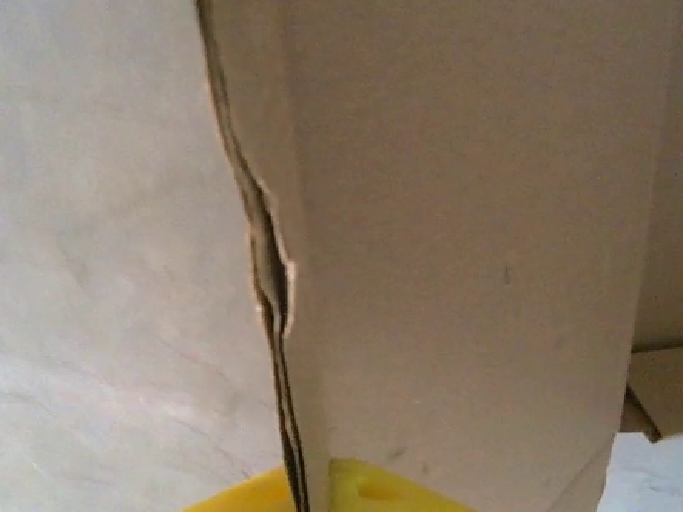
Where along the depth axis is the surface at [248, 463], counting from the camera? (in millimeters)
Roughly 244 millimeters.
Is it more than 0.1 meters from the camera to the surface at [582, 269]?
Yep.
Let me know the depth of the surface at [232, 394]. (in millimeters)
Roughly 231 millimeters.
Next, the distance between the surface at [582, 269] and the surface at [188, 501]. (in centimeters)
Roughly 19 centimeters.
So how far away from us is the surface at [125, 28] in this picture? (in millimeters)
Roughly 179 millimeters.
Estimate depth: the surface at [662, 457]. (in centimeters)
Roughly 36 centimeters.
